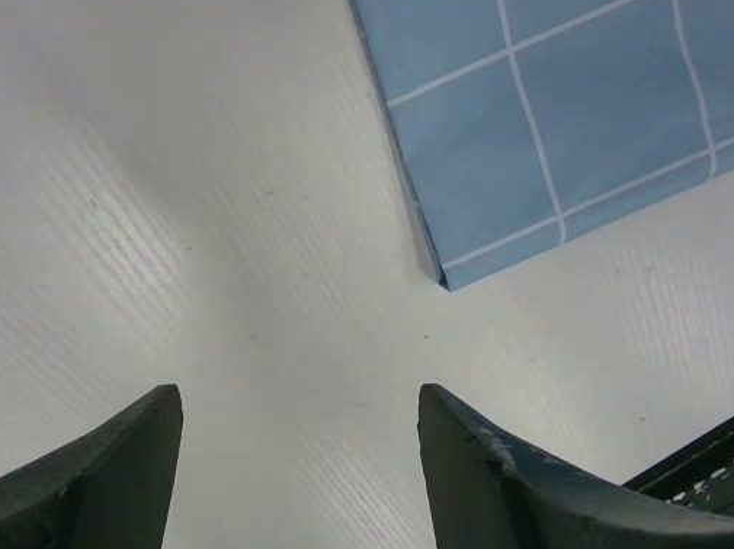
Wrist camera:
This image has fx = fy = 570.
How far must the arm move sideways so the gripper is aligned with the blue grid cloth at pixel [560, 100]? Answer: 127 mm right or so.
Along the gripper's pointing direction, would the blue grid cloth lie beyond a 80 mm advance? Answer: Yep.
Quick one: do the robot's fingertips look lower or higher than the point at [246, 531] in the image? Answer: The robot's fingertips are higher in the image.
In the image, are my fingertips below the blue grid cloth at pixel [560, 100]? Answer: Yep.
